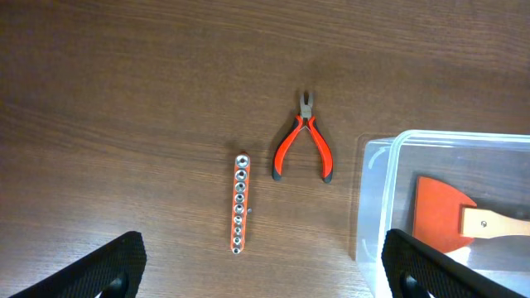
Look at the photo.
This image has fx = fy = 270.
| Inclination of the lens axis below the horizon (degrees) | 88 deg |
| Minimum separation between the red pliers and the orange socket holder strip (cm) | 2.7 cm |
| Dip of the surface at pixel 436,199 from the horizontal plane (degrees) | 12 deg |
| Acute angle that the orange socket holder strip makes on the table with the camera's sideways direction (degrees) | 86 deg |
